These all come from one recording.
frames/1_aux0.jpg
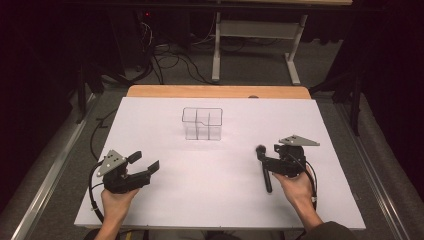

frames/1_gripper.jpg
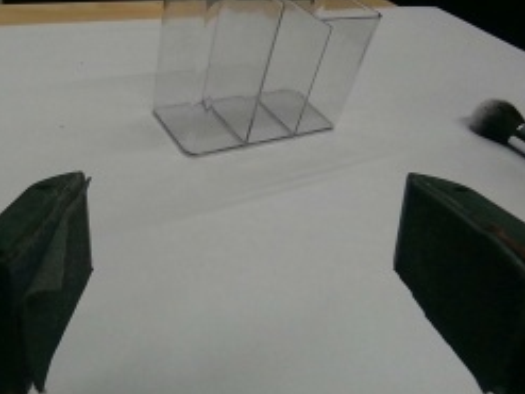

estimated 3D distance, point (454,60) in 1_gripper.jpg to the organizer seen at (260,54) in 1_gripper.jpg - 13.7 inches.
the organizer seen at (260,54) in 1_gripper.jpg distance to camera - 10.2 inches.
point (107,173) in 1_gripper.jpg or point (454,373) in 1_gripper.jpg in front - Point (454,373) in 1_gripper.jpg.
